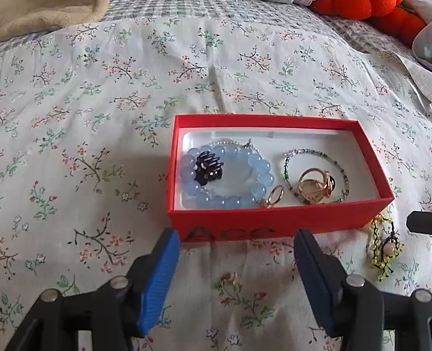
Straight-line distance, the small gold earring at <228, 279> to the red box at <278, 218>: 2.5 inches.
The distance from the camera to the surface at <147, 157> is 9.5 inches.
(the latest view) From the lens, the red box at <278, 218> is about 6.7 inches away.
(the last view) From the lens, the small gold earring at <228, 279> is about 7.2 inches away.
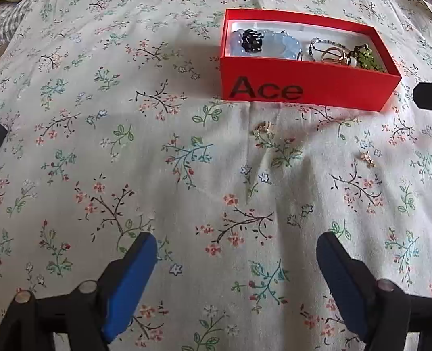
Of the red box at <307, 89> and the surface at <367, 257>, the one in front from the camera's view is the surface at <367, 257>.
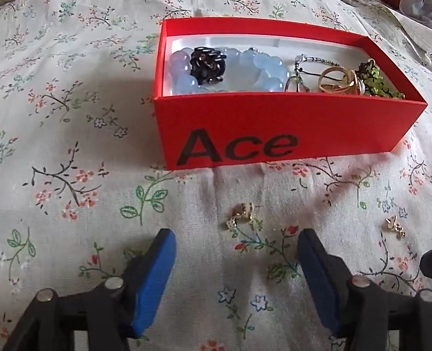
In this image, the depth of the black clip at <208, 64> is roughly 5.2 inches.
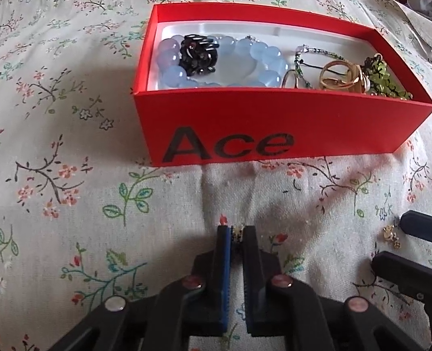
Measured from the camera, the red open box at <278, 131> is 4.7 inches away.
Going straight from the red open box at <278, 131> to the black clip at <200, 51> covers 2.3 inches.
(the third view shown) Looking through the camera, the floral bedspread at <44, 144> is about 5.6 inches away.
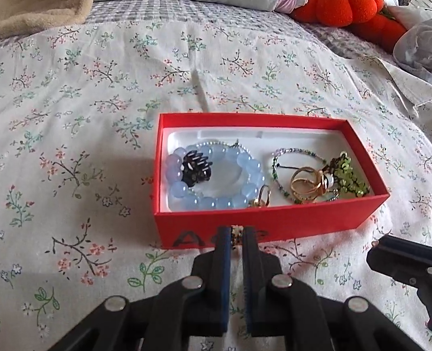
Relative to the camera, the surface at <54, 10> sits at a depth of 12.8 inches.
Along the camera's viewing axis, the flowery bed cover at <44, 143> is 8.7 inches out.
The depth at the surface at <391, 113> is 15.3 inches.
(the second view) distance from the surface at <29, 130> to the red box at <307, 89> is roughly 12.2 inches
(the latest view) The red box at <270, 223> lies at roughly 6.4 inches from the camera.
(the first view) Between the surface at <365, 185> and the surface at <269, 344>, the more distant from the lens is the surface at <365, 185>.
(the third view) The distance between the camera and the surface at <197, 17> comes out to 5.9 inches.
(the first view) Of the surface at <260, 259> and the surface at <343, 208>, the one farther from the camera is the surface at <260, 259>.
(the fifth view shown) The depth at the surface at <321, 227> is 7.4 inches.
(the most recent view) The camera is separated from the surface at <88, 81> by 12.7 inches.
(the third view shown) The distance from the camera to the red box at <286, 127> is 5.1 inches.
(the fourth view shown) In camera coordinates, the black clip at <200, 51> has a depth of 4.6 inches.
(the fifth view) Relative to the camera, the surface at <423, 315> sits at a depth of 5.8 inches.
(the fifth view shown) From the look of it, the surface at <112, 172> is 8.3 inches from the camera.
